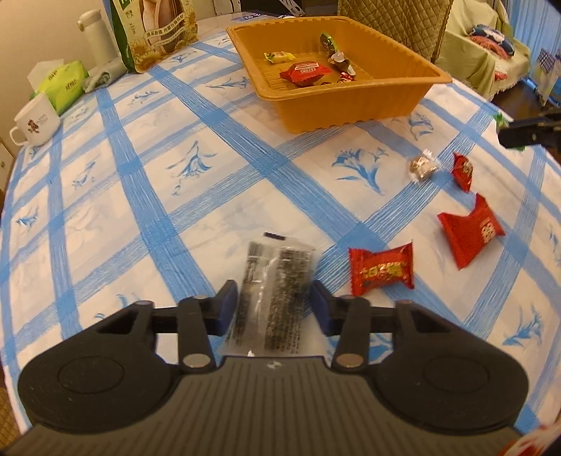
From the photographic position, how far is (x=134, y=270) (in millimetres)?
190

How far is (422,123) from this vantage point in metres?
0.26

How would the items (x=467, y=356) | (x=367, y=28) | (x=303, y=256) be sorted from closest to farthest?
(x=467, y=356) < (x=303, y=256) < (x=367, y=28)

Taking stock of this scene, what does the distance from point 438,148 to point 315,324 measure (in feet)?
0.74

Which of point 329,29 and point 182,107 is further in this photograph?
point 329,29

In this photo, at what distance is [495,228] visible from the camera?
0.507 ft

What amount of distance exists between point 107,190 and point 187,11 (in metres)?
0.47

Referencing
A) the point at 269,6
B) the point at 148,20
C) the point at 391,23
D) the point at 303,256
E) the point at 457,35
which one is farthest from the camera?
the point at 457,35

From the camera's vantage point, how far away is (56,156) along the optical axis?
30.7cm

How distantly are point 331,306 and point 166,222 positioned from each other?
0.16 m

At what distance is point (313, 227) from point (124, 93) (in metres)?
0.43

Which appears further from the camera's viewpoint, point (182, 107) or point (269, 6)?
point (269, 6)

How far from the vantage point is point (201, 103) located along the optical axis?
1.027 feet

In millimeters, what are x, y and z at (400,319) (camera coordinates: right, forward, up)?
(43, 77, -33)

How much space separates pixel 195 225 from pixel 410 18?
3.012 ft

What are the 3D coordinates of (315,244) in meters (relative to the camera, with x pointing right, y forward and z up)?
(0.030, 0.190, -0.016)

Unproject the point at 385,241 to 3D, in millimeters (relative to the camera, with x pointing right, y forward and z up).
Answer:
(85, 185, -15)

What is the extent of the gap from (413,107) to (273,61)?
22.5cm

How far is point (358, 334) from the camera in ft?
0.24

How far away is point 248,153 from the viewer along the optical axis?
24.8 centimetres

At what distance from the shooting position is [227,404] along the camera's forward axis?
4.5 centimetres

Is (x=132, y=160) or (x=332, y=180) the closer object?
(x=332, y=180)

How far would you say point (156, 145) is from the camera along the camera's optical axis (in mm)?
274
